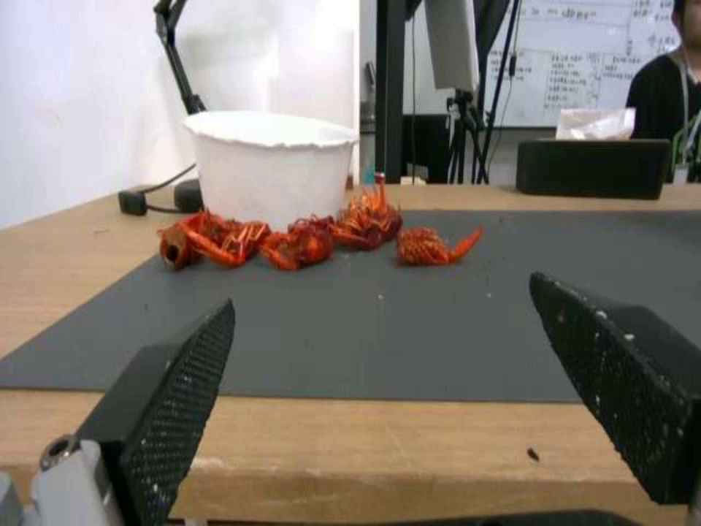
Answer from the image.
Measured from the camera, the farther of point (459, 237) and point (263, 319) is point (459, 237).
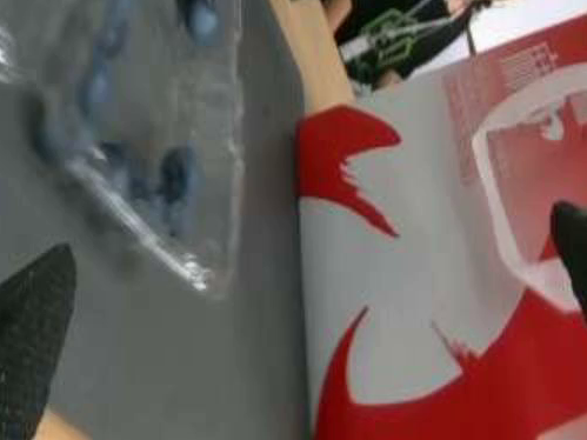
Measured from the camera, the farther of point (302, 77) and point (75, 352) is point (302, 77).
